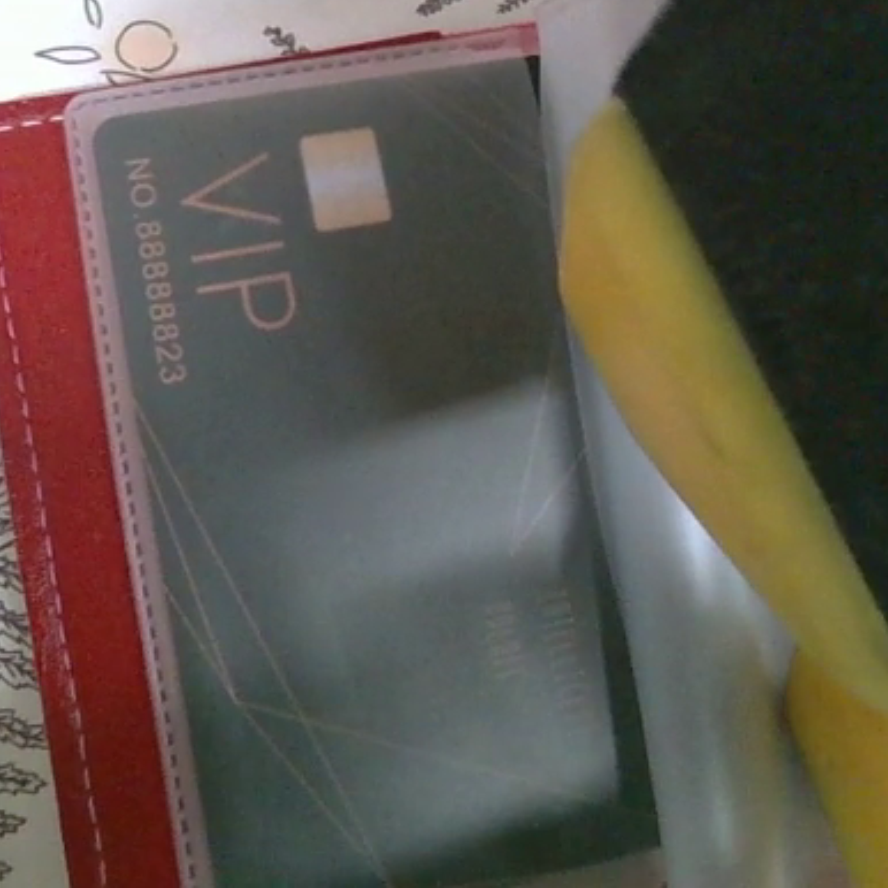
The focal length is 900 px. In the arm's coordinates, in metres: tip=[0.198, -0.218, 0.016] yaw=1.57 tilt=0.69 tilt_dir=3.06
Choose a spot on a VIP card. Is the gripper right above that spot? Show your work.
VIP card: pixel (350, 475)
Where the gripper would land: (351, 665)
Offset right in the picture ≈ 0.000 m
Offset up in the picture ≈ 0.020 m
Picture right, in the arm's axes = (cos(yaw), sin(yaw)) = (cos(1.57), sin(1.57)) = (0.001, 1.000)
Picture up, in the arm's axes = (-sin(yaw), cos(yaw)) = (-1.000, 0.001)
Move = offset right × picture right + offset up × picture up = 0.000 × (0.001, 1.000) + 0.020 × (-1.000, 0.001) = (-0.020, 0.000) m
Goal = tip + move = (0.198, -0.218) + (-0.020, 0.000) = (0.178, -0.218) m
Length of the move = √((-0.020)² + 0.000²) = 0.02000 m
Lined up (within 0.02 m)? 0.02000 ≥ 0.02, so no
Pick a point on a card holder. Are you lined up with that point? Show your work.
Card holder: pixel (28, 475)
Where the gripper would land: (351, 665)
Offset right in the picture ≈ -0.035 m
Offset up in the picture ≈ 0.020 m
Picture right, in the arm's axes = (cos(yaw), sin(yaw)) = (cos(1.57), sin(1.57)) = (0.001, 1.000)
Picture up, in the arm's axes = (-sin(yaw), cos(yaw)) = (-1.000, 0.001)
Move = offset right × picture right + offset up × picture up = -0.035 × (0.001, 1.000) + 0.020 × (-1.000, 0.001) = (-0.020, -0.035) m
Goal = tip + move = (0.198, -0.218) + (-0.020, -0.035) = (0.178, -0.253) m
Length of the move = √((-0.020)² + (-0.035)²) = 0.040 m
Lined up (within 0.02 m)? 0.040 ≥ 0.02, so no
